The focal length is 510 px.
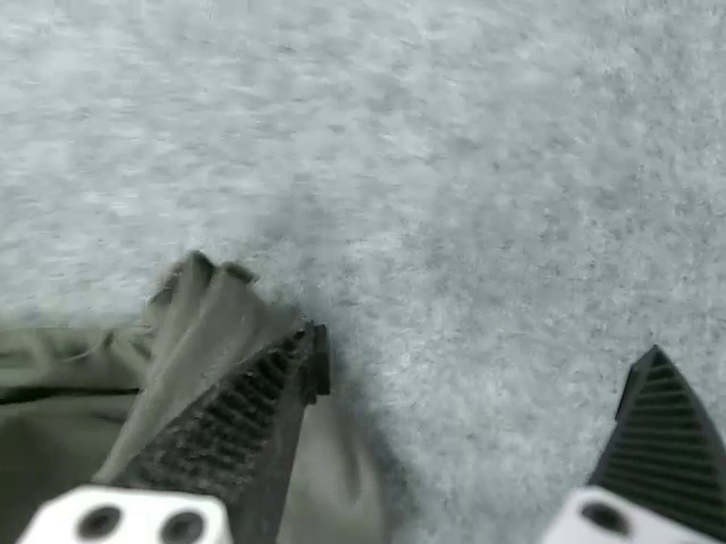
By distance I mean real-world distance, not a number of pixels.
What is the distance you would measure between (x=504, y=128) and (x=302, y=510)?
0.451ft

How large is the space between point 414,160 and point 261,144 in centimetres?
5.3

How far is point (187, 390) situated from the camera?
141mm

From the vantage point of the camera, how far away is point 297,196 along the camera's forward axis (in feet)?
0.577

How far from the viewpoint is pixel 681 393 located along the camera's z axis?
0.328 ft

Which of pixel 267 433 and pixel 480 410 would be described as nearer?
pixel 267 433

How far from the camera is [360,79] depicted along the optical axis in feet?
0.577

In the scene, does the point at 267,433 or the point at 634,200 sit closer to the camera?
the point at 267,433

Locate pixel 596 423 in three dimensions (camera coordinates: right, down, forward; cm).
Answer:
(8.1, 5.4, 17.6)

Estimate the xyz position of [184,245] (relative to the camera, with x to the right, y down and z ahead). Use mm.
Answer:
(-59, -7, 176)

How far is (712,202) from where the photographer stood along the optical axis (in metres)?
0.177

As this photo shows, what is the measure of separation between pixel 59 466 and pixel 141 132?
10.8 centimetres

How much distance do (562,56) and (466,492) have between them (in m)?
0.153

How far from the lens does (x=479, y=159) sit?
0.175 metres

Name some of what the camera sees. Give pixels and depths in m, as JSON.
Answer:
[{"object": "shirt", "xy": [68, 375], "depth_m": 0.155}]

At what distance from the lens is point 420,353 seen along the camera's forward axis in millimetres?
176

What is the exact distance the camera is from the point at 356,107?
0.577 feet
